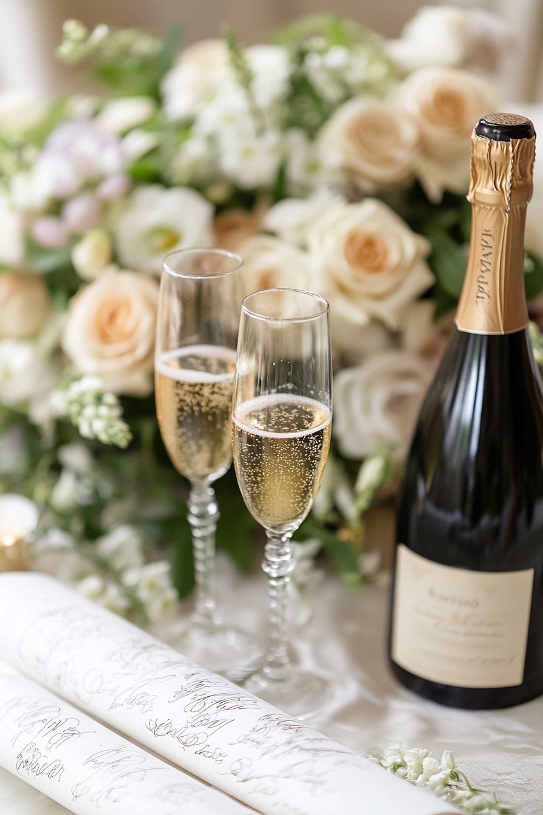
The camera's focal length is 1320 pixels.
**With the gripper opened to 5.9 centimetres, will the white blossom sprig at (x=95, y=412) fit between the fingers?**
Yes.

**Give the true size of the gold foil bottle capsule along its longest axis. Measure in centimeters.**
10.4 centimetres.

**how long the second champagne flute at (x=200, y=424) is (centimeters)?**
21.6 centimetres.

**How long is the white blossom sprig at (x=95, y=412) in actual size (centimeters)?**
4.6 centimetres.

